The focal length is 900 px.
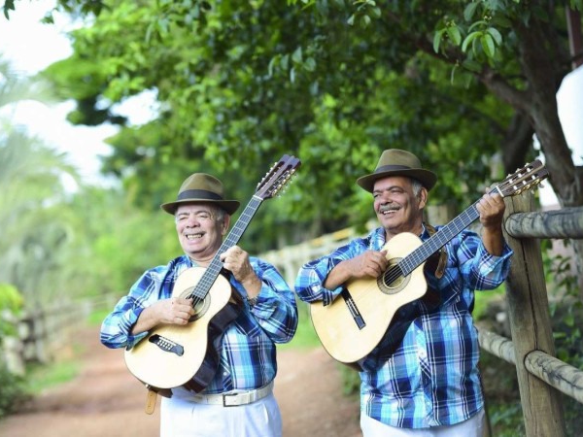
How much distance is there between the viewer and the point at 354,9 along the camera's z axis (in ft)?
16.3

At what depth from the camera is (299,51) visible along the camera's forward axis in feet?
16.9

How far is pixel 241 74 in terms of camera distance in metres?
7.80

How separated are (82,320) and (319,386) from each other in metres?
16.8

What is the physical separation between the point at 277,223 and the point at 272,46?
65.9ft

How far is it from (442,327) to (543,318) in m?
0.45

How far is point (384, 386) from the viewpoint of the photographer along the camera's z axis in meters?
3.28

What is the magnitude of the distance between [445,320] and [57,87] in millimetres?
6962

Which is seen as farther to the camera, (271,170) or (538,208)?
(538,208)

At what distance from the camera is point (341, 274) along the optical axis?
3.35 m

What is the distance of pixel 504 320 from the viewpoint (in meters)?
7.61

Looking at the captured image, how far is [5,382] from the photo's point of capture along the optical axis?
10473 mm

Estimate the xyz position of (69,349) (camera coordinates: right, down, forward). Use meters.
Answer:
(-4.99, 2.94, 20.09)

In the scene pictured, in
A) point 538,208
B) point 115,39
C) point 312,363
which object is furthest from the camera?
point 312,363

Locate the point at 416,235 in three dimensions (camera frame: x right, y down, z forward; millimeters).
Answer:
(465, 63, 3340)

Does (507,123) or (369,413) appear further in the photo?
(507,123)

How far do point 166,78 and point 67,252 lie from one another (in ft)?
34.3

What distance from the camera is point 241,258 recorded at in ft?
11.0

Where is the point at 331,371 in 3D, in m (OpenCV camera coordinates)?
(0.46, 1.74, 10.20)

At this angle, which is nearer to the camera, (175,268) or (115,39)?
(175,268)

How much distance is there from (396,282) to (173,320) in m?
0.89

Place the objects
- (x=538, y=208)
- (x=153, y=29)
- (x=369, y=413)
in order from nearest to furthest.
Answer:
(x=369, y=413), (x=153, y=29), (x=538, y=208)

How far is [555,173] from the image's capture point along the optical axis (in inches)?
203
